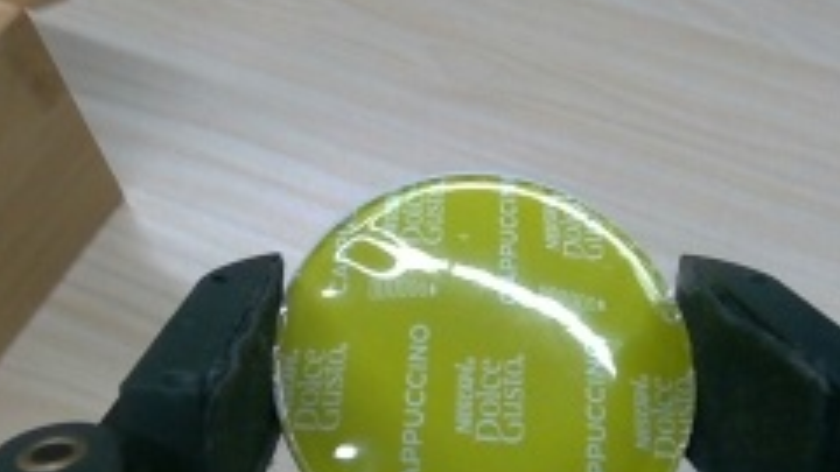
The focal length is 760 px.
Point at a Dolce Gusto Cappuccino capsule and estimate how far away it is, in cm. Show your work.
Location: (488, 386)
Edges: (278, 377), (691, 377)
Apparent size = 691 − 278 = 413 px
Real size ≈ 4.6 cm
Distance = focal length × real size ÷ apparent size = 760 × 4.6 ÷ 413 = 8.5 cm
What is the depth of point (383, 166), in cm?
24.2
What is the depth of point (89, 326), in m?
0.21
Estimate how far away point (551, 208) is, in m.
0.09
